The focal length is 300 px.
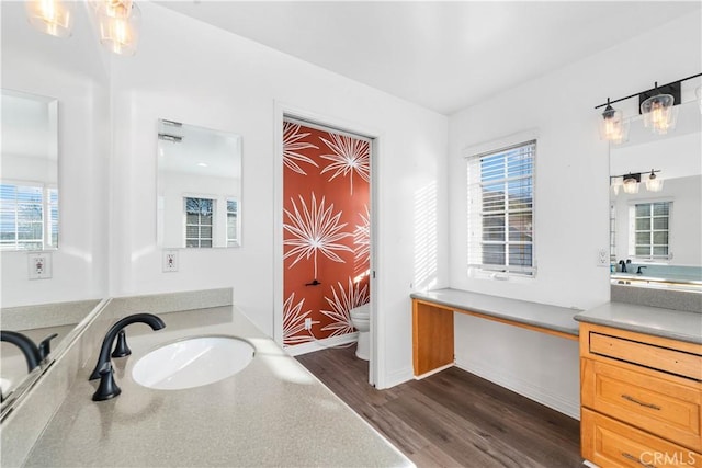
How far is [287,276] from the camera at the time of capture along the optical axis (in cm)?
310

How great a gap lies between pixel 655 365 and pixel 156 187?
8.32 ft

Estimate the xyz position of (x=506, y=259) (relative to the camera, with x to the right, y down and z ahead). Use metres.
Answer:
(1.35, 0.22, 2.58)

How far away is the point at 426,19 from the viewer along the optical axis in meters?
1.65

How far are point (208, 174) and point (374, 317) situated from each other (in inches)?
64.1

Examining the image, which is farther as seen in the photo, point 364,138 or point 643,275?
point 364,138

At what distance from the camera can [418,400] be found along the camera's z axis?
2.27 m

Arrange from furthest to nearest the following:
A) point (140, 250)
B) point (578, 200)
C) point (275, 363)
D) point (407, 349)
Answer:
1. point (407, 349)
2. point (578, 200)
3. point (140, 250)
4. point (275, 363)

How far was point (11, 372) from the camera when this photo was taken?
0.53 meters

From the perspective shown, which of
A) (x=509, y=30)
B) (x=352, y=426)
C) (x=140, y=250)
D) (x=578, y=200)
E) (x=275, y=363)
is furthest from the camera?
(x=578, y=200)

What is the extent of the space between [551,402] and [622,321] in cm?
107

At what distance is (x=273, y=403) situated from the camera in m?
0.69

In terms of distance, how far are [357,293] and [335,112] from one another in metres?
2.13

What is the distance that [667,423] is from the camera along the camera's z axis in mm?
1344

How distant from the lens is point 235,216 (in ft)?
5.69

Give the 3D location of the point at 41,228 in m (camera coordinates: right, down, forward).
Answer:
(-0.82, -0.01, 0.79)

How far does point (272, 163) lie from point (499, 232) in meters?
2.00

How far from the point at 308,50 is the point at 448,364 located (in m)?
2.87

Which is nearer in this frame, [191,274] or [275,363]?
[275,363]

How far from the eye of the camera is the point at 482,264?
2727mm

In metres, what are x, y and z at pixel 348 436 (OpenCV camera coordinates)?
(-0.01, 0.39, 0.57)

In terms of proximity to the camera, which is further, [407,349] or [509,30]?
[407,349]

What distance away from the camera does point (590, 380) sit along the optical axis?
158 centimetres
